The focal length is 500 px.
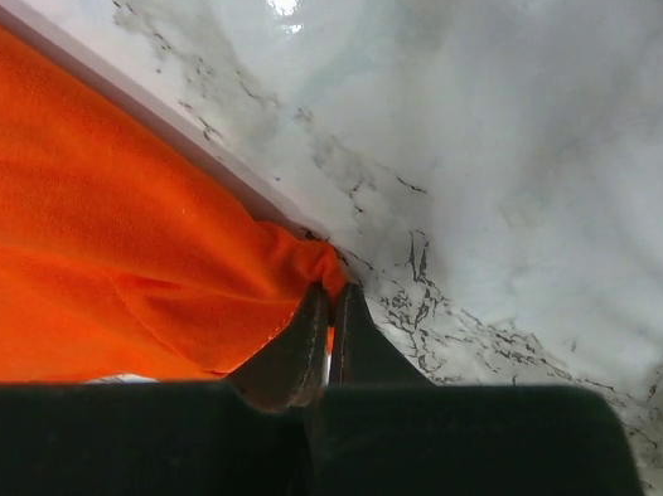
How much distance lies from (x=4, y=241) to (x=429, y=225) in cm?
11.4

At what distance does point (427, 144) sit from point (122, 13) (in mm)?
69

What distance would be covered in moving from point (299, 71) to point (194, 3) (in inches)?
0.93

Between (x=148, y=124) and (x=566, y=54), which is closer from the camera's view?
(x=566, y=54)

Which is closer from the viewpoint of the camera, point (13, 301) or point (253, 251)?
point (253, 251)

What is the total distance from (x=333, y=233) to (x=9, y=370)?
147 millimetres

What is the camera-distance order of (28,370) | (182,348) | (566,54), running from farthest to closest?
(28,370) → (182,348) → (566,54)

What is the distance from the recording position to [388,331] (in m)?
0.166

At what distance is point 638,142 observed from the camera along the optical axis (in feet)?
0.341

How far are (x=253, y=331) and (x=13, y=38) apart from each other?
3.78 inches

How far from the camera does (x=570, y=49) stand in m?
0.092

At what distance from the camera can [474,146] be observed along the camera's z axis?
0.362ft

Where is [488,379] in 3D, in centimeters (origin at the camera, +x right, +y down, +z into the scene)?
(5.8, 4.8, 18.0)

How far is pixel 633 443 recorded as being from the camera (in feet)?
0.668

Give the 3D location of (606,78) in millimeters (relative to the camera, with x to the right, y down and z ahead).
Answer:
(55, -34, 95)

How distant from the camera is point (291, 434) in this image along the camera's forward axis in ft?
0.163

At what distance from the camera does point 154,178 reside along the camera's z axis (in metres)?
0.121

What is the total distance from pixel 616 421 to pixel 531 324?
0.424 feet

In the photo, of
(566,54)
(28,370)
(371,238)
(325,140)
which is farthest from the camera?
(28,370)

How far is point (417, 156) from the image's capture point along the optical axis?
114 mm

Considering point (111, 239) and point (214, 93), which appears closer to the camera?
point (214, 93)

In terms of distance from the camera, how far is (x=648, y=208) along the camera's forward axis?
0.381ft

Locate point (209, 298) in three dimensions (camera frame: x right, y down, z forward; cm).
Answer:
(-3.6, 1.5, 15.0)
